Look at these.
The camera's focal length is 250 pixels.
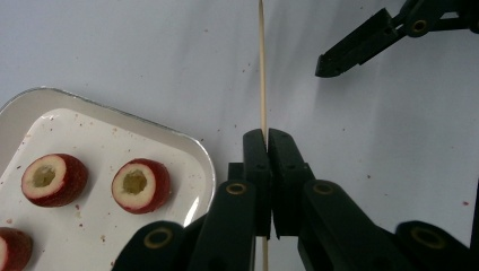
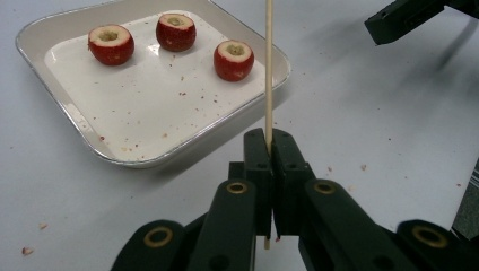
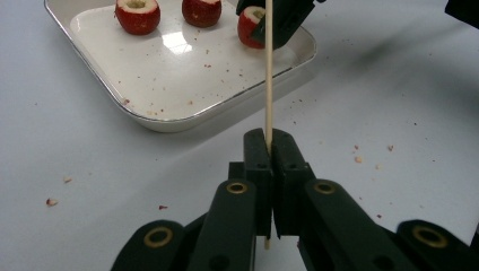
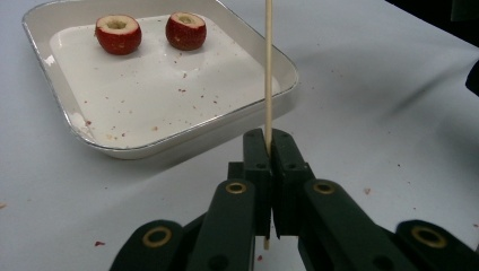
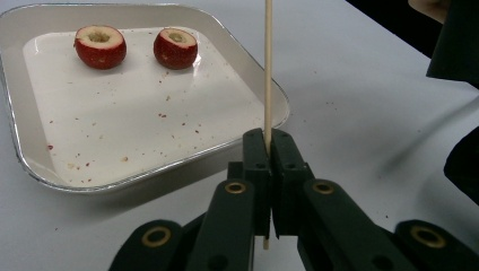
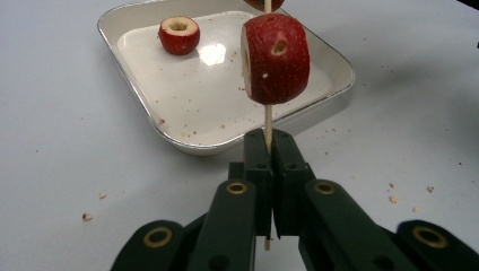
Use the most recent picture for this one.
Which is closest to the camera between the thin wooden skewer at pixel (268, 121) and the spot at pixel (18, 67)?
the thin wooden skewer at pixel (268, 121)
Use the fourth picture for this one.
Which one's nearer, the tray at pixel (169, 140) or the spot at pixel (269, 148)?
the spot at pixel (269, 148)
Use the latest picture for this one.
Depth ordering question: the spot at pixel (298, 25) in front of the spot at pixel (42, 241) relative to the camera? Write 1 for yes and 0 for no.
1
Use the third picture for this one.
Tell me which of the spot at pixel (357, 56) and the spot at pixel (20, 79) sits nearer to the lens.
the spot at pixel (20, 79)
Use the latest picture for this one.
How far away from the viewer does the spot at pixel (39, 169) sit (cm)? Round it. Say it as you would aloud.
twelve centimetres
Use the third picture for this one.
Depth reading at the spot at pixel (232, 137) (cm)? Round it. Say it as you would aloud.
fourteen centimetres
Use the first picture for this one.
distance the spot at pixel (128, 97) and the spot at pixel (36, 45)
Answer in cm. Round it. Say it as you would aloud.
nine centimetres
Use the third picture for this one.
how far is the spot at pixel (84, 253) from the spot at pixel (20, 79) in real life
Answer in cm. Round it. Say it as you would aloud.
eleven centimetres
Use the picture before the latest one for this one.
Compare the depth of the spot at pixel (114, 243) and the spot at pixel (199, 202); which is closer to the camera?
the spot at pixel (114, 243)
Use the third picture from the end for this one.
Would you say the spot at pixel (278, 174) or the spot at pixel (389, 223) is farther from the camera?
the spot at pixel (389, 223)
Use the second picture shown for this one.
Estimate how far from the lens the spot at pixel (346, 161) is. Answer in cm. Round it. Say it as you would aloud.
sixteen centimetres
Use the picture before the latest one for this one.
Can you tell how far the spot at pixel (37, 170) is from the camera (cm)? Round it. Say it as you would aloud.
ten centimetres
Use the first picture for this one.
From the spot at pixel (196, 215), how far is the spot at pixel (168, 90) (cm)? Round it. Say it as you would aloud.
nine centimetres
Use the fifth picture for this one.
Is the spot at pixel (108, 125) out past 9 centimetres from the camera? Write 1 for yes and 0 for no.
1
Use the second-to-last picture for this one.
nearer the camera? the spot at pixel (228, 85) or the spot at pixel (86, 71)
the spot at pixel (86, 71)
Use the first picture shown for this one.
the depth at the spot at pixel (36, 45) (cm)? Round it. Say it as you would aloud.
nineteen centimetres
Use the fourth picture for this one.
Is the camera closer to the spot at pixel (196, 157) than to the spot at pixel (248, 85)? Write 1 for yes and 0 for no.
1
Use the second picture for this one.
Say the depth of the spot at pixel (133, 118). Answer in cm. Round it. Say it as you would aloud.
sixteen centimetres
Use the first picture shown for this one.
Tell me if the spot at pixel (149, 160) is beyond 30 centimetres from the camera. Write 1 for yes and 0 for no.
0
